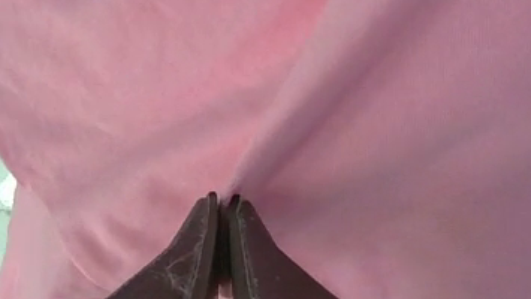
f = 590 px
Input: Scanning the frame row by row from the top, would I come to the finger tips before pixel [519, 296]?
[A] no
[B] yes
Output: B
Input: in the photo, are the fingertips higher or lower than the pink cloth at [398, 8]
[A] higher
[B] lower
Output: B
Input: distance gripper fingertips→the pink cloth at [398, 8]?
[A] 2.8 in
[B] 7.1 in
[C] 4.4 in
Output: A
